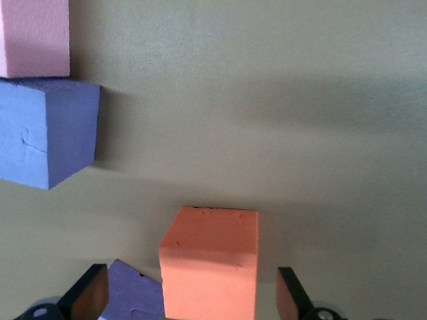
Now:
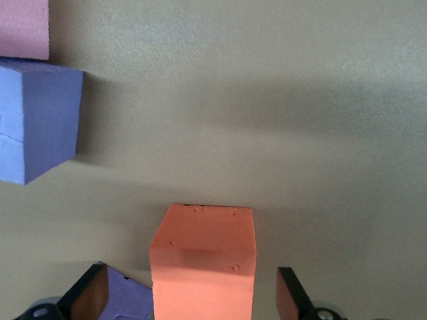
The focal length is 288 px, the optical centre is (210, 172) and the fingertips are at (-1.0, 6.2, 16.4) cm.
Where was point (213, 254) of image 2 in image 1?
[217, 255]
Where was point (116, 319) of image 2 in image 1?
[131, 313]
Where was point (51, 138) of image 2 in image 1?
[72, 147]
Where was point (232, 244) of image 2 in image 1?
[235, 245]
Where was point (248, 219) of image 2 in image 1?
[253, 221]
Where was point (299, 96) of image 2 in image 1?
[305, 94]
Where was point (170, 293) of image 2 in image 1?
[179, 290]
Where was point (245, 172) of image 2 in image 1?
[251, 176]
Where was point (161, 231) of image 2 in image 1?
[170, 232]
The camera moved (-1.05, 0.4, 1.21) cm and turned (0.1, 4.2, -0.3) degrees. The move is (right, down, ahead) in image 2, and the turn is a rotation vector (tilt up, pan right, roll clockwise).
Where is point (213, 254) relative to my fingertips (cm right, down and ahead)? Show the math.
Match in image 1: (217, 255)
Lens distortion: small
Without the rotation = (217, 255) rotated by (-0.1, -4.2, 0.3) degrees = (195, 256)
Parallax in x = 195 - 213 = -18 px
Pixels from centre = 195 - 210 = -15 px
Depth = (focal length * move right - pixels from centre * move ahead) / parallax = (288 * (-1.05) - (-15) * 1.21) / (-18) = (-302.4 - (-18.15)) / (-18) = -284.25 / (-18) = 15.8 cm
Right of the camera = (x - centre x) * depth / focal length = (213 - 210) * 15.8 / 288 = 0.2 cm
Down from the camera = (y - centre y) * depth / focal length = (254 - 172) * 15.8 / 288 = 4.5 cm
From the fingertips = (right, down, depth) - fingertips = (0.2, 4.5, 15.8) - (-1.0, 6.2, 16.4) = (1.2, -1.7, -0.6) cm
Between the fingers? maybe
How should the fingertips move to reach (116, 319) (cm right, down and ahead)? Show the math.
Match in image 1: (131, 313)
Lens distortion: small
Without the rotation = (131, 313) rotated by (-0.1, -4.2, 0.3) degrees = (107, 316)
Parallax in x = 107 - 116 = -9 px, too small to triangulate
Depth ≈ 21.1 cm
Right of the camera ≈ -7.0 cm
Down from the camera ≈ 10.9 cm
From the fingertips = (right, down, depth) - fingertips = (-7.0, 10.9, 21.1) - (-1.0, 6.2, 16.4) = (-6.0, 4.7, 4.7) cm
Between the fingers? no
